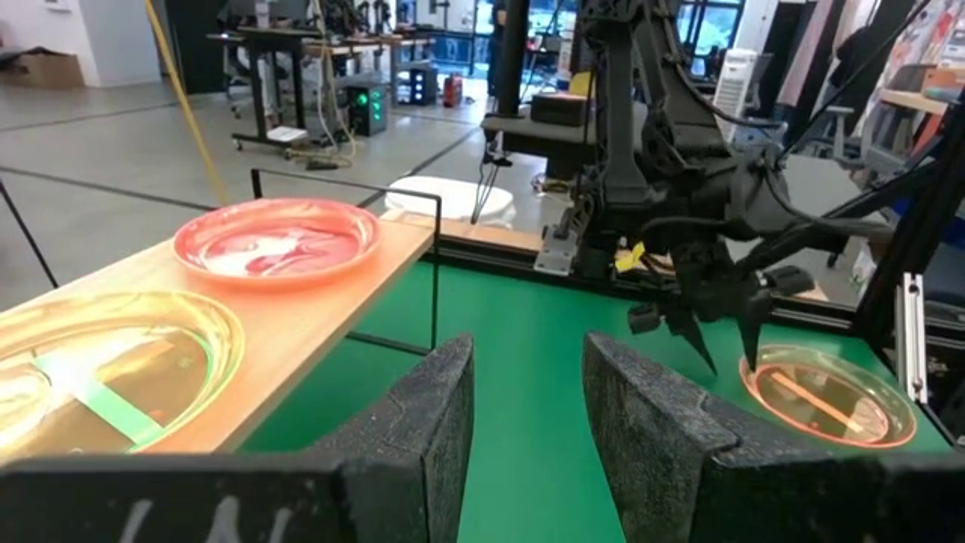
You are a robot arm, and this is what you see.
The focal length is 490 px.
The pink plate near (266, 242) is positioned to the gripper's left.
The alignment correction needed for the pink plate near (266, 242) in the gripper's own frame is 0.190 m to the left and 0.053 m down.
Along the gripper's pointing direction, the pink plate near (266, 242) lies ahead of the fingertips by 0.283 m.
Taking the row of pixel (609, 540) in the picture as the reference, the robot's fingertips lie above it.
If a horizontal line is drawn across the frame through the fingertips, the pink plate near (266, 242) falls above it.
